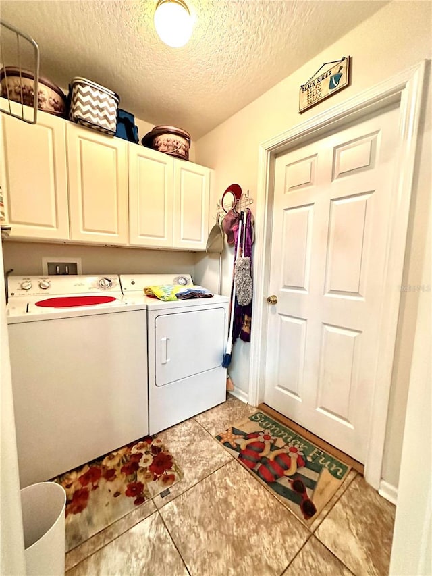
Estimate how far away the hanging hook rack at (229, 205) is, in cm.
188.7
